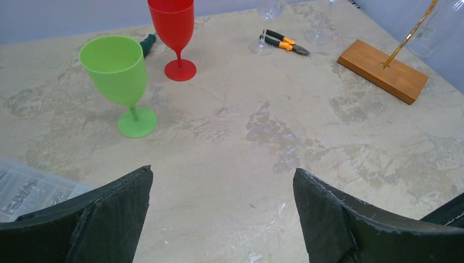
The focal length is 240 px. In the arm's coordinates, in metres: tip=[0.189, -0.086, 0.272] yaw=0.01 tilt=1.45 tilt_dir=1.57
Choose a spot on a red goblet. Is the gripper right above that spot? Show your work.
Red goblet: pixel (169, 31)
Going straight down, the gripper lands at: (213, 244)
Offset right in the picture ≈ -0.101 m
Offset up in the picture ≈ 0.338 m
Picture right, in the arm's axes = (cos(yaw), sin(yaw)) = (cos(0.01), sin(0.01)) = (1.000, 0.010)
Picture up, in the arm's axes = (-sin(yaw), cos(yaw)) = (-0.010, 1.000)
Move = offset right * picture right + offset up * picture up = -0.101 * (1.000, 0.010) + 0.338 * (-0.010, 1.000) = (-0.104, 0.337) m
Target = tip + move = (0.189, -0.086) + (-0.104, 0.337) = (0.085, 0.251) m
Length of the move = sqrt((-0.104)^2 + 0.337^2) = 0.353 m
Lined up (within 0.02 m)? 0.353 >= 0.02, so no
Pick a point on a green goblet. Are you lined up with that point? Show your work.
Green goblet: pixel (111, 54)
Going straight down, the gripper lands at: (213, 244)
Offset right in the picture ≈ -0.176 m
Offset up in the picture ≈ 0.248 m
Picture right, in the arm's axes = (cos(yaw), sin(yaw)) = (cos(0.01), sin(0.01)) = (1.000, 0.010)
Picture up, in the arm's axes = (-sin(yaw), cos(yaw)) = (-0.010, 1.000)
Move = offset right * picture right + offset up * picture up = -0.176 * (1.000, 0.010) + 0.248 * (-0.010, 1.000) = (-0.178, 0.246) m
Target = tip + move = (0.189, -0.086) + (-0.178, 0.246) = (0.011, 0.160) m
Length of the move = sqrt((-0.178)^2 + 0.246^2) = 0.304 m
Lined up (within 0.02 m)? 0.304 >= 0.02, so no
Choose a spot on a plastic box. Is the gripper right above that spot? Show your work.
Plastic box: pixel (34, 189)
Going straight down, the gripper lands at: (213, 244)
Offset right in the picture ≈ -0.262 m
Offset up in the picture ≈ 0.062 m
Picture right, in the arm's axes = (cos(yaw), sin(yaw)) = (cos(0.01), sin(0.01)) = (1.000, 0.010)
Picture up, in the arm's axes = (-sin(yaw), cos(yaw)) = (-0.010, 1.000)
Move = offset right * picture right + offset up * picture up = -0.262 * (1.000, 0.010) + 0.062 * (-0.010, 1.000) = (-0.263, 0.059) m
Target = tip + move = (0.189, -0.086) + (-0.263, 0.059) = (-0.074, -0.027) m
Length of the move = sqrt((-0.263)^2 + 0.059^2) = 0.270 m
Lined up (within 0.02 m)? 0.270 >= 0.02, so no
